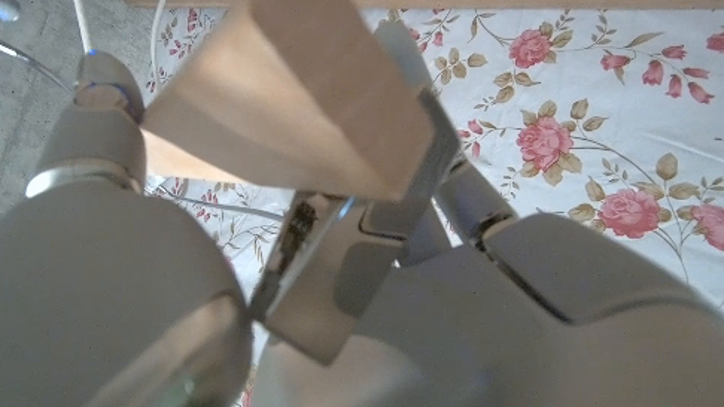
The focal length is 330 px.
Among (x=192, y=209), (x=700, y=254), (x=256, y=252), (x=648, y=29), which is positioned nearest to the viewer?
(x=700, y=254)

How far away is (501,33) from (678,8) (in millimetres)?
175

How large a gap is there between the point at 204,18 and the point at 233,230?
1.546ft

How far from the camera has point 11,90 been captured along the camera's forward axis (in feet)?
2.021

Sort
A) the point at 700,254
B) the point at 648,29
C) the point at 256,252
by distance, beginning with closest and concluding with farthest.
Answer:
the point at 700,254, the point at 648,29, the point at 256,252

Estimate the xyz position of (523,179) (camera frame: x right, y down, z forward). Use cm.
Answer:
(19.6, -2.8, 43.0)

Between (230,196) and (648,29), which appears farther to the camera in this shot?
(230,196)

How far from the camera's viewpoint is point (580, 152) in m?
0.411

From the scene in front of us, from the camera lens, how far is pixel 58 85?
2.235 ft

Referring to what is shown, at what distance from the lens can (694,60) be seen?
0.386m

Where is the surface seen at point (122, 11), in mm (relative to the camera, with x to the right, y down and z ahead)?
(-607, -447, 762)

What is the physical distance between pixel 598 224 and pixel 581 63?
179 mm

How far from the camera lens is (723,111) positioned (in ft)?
1.220

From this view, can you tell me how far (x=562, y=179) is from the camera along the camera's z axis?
1.359ft

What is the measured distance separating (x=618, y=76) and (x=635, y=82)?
0.016 m

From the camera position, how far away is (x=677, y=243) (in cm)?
36.8

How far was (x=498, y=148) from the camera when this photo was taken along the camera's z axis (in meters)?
0.446

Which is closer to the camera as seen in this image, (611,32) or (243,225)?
(611,32)

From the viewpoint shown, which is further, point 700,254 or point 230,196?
point 230,196

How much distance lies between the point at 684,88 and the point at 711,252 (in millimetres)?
158

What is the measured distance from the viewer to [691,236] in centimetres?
36.5

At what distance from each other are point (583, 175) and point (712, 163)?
0.344ft

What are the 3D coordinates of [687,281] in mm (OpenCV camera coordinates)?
(314, 68, 361)
